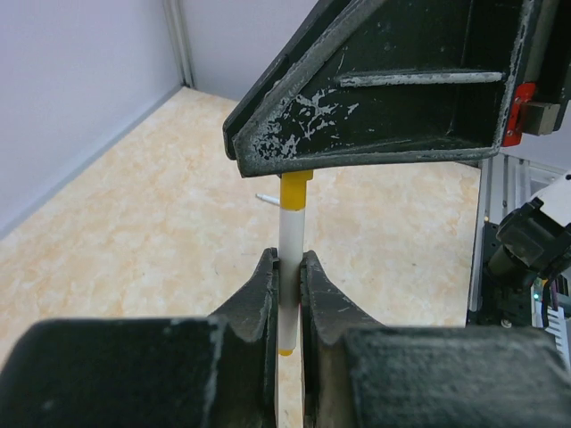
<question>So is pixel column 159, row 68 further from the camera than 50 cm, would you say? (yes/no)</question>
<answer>Yes</answer>
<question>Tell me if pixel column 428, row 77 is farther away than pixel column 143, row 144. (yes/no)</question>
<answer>No</answer>
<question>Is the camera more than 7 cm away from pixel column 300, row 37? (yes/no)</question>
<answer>Yes</answer>
